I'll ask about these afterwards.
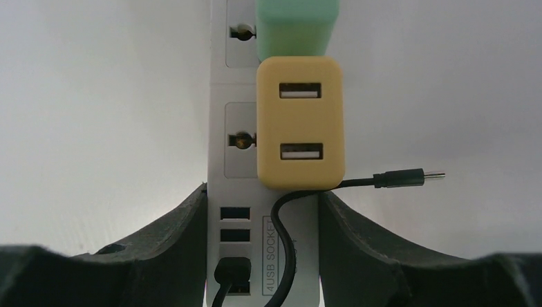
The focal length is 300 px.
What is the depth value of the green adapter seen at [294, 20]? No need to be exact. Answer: 88mm
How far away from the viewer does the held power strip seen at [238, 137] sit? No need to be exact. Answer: 123mm
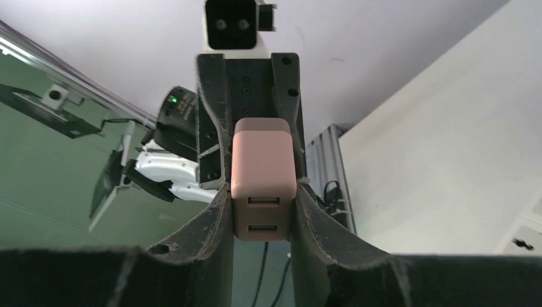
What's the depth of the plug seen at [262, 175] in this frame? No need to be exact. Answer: 113mm
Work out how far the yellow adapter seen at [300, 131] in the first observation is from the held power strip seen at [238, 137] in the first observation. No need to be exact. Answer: 40mm
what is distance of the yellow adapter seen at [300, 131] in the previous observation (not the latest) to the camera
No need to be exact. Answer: 90mm
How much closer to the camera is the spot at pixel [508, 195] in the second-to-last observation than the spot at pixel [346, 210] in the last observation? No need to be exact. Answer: 350mm
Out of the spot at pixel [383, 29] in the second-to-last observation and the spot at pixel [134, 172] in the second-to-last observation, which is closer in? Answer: The spot at pixel [383, 29] in the second-to-last observation
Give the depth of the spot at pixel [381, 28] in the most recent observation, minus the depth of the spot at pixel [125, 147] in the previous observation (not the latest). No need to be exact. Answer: 377mm
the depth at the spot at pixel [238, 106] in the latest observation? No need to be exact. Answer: 223mm
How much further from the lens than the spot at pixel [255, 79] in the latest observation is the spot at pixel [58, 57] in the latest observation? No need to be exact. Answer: 441mm
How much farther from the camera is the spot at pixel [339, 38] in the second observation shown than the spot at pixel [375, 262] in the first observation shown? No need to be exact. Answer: 549mm
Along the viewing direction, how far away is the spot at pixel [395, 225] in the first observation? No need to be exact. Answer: 203mm
